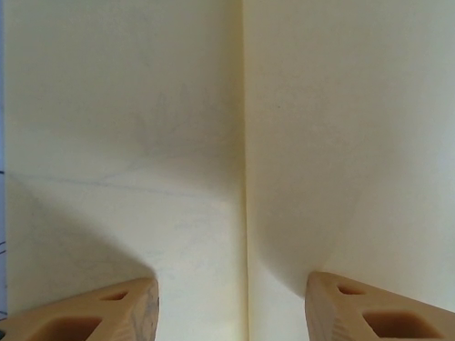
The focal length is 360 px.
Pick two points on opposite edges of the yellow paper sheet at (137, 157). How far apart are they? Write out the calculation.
Real span ≈ 4.9 cm
Endpoints: (6, 159), (242, 156)
Span in pixels = √((242 - 6)² + (159 - 156)²) = 236 px
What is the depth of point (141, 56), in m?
0.060
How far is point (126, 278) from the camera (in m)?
0.086
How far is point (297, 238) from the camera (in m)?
0.101
